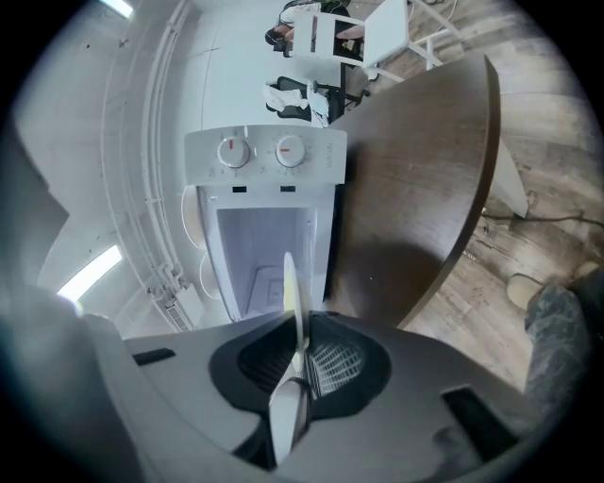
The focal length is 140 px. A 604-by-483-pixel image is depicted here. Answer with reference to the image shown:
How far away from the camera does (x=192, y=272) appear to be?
2.481 m

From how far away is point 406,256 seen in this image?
113 millimetres

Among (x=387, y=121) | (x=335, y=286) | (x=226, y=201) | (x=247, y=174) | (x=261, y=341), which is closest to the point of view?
(x=261, y=341)

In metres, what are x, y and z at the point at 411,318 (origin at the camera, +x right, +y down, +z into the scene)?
(0.097, 0.071, 0.099)

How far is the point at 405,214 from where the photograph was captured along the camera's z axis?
112mm

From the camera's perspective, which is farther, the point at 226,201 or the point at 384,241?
the point at 226,201

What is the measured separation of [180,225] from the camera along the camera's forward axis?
6.803 ft

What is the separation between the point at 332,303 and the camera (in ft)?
1.001

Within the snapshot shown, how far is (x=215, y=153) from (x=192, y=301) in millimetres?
3401

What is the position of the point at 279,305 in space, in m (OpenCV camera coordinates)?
(-0.068, 0.200, 0.402)

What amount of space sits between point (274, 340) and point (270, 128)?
0.226 metres

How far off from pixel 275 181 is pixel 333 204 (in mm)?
110

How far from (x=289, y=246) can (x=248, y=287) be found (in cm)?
21.5

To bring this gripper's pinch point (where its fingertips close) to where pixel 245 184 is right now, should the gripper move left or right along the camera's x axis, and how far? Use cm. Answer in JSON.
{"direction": "left", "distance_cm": 8.4}

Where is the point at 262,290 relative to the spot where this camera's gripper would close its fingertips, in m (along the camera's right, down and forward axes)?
(-0.125, 0.119, 0.344)

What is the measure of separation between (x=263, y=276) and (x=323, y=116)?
4.876 ft

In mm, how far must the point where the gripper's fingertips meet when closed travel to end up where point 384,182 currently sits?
152

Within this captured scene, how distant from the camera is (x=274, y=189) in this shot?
222mm

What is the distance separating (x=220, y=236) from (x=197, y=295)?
3452 mm

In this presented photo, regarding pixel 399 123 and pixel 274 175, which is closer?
pixel 399 123

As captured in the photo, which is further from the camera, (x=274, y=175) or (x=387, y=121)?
(x=274, y=175)

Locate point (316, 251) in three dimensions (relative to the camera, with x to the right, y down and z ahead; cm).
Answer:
(2.8, 2.5, 27.7)

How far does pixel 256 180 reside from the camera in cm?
18.8

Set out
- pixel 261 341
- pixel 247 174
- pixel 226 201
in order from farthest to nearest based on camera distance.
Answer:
pixel 226 201 → pixel 247 174 → pixel 261 341

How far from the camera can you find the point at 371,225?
0.167 meters

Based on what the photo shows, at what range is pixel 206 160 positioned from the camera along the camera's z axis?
0.162 meters

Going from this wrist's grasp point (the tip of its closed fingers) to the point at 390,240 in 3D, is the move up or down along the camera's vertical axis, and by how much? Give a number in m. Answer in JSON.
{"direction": "up", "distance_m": 0.051}
